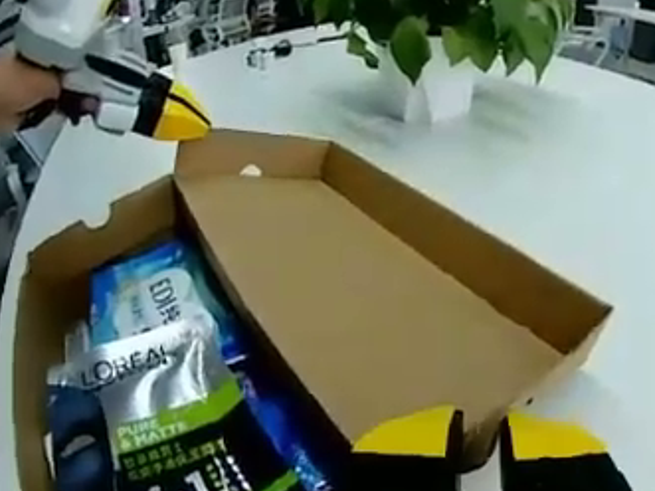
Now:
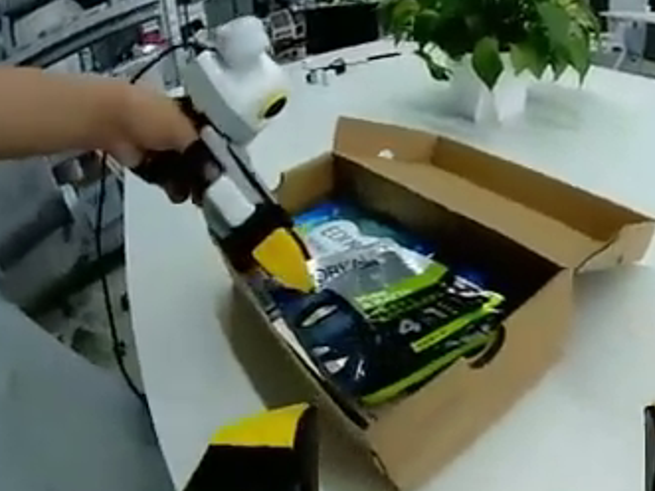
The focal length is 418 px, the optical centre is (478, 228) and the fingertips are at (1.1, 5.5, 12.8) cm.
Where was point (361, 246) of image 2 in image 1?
[174, 321]
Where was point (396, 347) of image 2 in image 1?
out of view
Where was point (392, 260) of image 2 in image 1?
[185, 361]
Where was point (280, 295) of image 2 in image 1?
[61, 392]
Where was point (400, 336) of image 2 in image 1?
out of view
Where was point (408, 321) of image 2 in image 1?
out of view
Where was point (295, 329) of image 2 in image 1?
[56, 458]
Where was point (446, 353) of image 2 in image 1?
out of view
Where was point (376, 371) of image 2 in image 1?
out of view
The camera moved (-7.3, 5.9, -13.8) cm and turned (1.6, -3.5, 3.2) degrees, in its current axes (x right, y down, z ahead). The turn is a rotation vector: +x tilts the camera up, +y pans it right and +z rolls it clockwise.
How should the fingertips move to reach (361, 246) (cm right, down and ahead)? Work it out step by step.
In image 1: (174, 321)
Lens distortion: too large to triangulate
Depth by eye ≈ 35.4 cm
Right of the camera ≈ -10.2 cm
Down from the camera ≈ 1.6 cm
Offset = (right, down, depth) - fingertips = (-10.2, 1.6, 35.4) - (1.1, 5.5, 12.8) = (-11.3, -3.9, 22.6) cm
Is that point where the fingertips would close? no
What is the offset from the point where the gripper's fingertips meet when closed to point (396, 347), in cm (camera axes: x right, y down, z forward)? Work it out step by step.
In image 1: out of view, so can't triangulate
Depth by eye ≈ 22.3 cm
Right of the camera ≈ -4.6 cm
Down from the camera ≈ 6.6 cm
Offset = (right, down, depth) - fingertips = (-4.6, 6.6, 22.3) - (1.1, 5.5, 12.8) = (-5.7, 1.1, 9.5) cm
Is that point where the fingertips would close? no
